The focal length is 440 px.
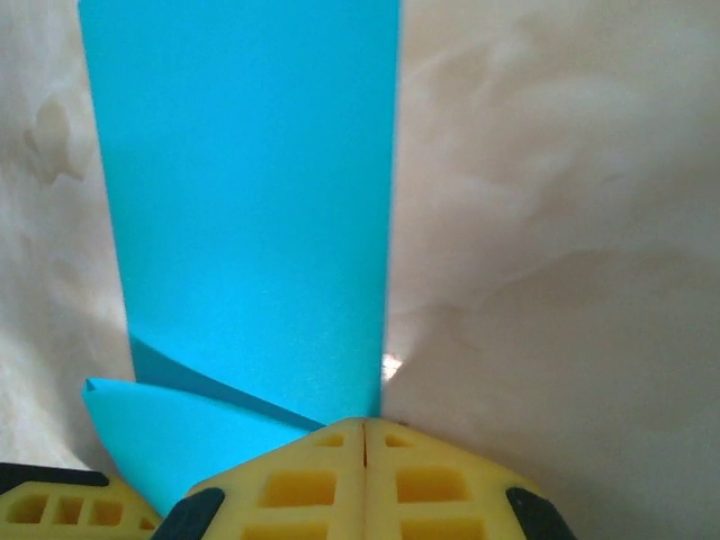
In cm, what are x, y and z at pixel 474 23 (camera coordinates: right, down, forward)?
(1.7, -3.7, 6.4)

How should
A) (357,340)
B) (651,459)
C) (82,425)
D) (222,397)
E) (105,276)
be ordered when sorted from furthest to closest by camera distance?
(82,425)
(105,276)
(222,397)
(357,340)
(651,459)

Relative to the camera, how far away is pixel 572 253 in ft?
0.207

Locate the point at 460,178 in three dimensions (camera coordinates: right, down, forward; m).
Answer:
(0.016, -0.015, 0.070)

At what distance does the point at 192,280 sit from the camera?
0.396 feet

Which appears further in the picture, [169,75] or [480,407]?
[169,75]

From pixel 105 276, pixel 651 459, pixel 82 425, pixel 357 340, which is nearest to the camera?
pixel 651 459

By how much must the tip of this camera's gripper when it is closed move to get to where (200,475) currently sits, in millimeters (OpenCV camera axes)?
(-50, 27, 43)

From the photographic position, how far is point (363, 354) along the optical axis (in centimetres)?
9.0

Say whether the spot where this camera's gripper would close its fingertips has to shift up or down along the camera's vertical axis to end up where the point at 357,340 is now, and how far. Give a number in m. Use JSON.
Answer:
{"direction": "up", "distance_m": 0.022}

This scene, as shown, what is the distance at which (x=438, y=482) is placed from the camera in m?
0.072

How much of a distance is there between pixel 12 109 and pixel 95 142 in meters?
0.062

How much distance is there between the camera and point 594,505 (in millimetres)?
69

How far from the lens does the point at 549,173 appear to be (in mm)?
63

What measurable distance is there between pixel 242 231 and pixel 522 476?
76 mm

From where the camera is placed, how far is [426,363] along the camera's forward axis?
0.082 m

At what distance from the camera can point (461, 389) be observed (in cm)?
7.9

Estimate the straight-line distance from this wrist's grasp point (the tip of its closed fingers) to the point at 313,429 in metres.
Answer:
0.017

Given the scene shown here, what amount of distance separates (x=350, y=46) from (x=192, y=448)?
0.401ft

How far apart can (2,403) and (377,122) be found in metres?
0.319

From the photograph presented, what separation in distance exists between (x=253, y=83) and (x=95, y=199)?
0.084 meters

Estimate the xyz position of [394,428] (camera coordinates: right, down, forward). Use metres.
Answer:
(0.006, 0.029, 0.084)

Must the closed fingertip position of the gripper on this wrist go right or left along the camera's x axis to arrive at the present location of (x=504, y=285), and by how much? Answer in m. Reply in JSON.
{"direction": "right", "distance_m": 0.022}

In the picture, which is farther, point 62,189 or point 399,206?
point 62,189

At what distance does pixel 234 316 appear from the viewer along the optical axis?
11.3 cm

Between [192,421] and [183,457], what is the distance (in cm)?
1.6

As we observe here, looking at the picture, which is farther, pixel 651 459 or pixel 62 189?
pixel 62 189
